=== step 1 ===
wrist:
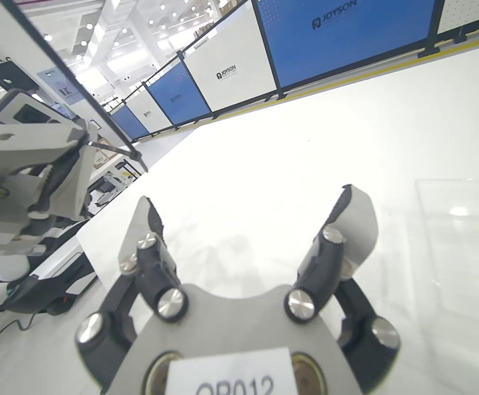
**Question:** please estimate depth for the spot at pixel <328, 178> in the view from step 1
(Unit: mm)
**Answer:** 226 millimeters

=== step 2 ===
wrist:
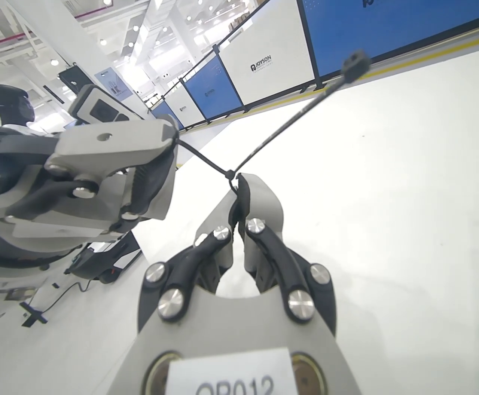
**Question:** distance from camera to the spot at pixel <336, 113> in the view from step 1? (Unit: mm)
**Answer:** 329 millimeters

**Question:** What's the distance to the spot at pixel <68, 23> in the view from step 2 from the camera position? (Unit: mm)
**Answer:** 3454 millimeters

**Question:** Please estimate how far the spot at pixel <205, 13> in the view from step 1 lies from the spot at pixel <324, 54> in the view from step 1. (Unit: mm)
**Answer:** 5195 millimeters

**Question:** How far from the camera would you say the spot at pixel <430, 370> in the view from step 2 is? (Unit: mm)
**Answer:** 96 millimeters

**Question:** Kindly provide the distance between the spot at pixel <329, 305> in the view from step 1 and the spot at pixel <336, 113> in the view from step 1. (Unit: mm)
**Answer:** 330 millimeters

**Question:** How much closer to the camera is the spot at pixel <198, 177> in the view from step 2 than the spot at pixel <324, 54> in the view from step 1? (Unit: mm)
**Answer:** 1370 millimeters

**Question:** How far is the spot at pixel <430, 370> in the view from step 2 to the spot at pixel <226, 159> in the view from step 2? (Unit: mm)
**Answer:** 447 millimeters

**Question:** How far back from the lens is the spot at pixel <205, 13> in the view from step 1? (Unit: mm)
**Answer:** 4935 millimeters

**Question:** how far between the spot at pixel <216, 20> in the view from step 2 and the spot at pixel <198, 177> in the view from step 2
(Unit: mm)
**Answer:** 6866 millimeters

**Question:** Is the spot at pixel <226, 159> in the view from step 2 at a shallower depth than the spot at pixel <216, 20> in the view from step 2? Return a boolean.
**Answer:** true

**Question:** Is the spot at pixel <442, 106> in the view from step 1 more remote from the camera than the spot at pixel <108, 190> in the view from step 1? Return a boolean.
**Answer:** false

